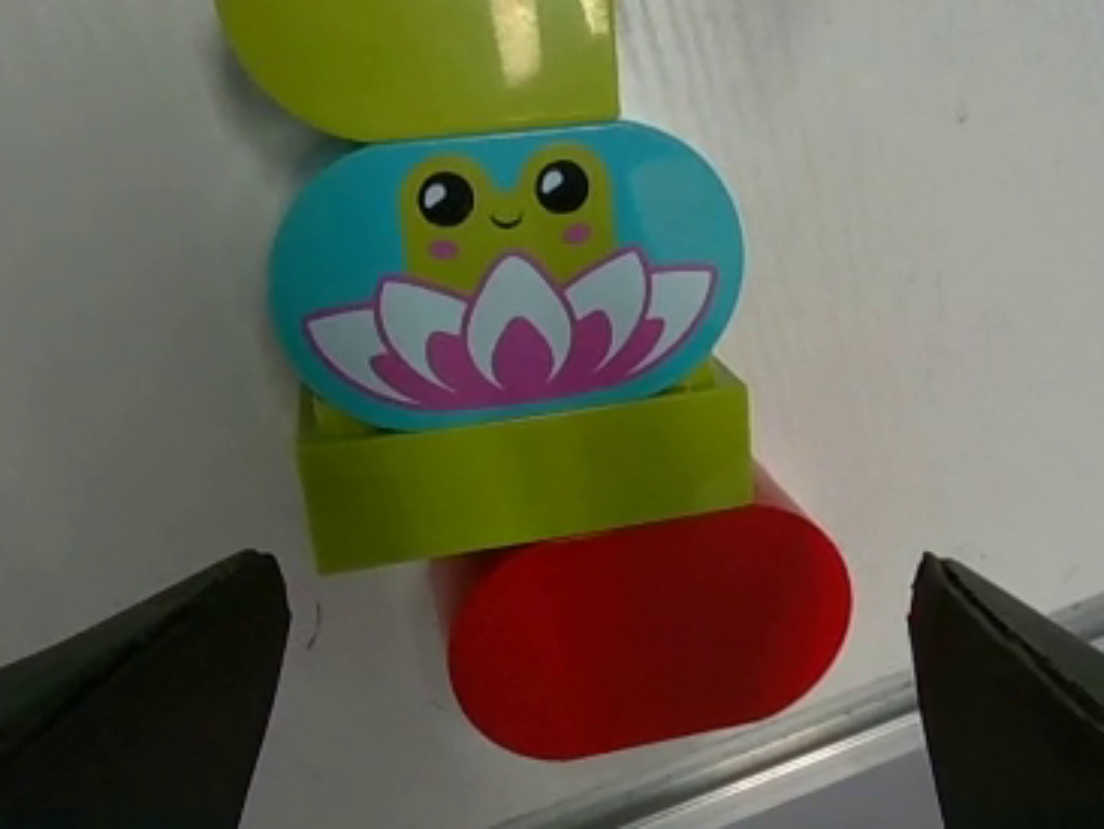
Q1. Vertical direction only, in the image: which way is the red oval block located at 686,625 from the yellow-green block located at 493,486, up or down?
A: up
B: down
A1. B

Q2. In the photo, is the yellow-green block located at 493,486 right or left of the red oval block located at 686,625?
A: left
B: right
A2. A

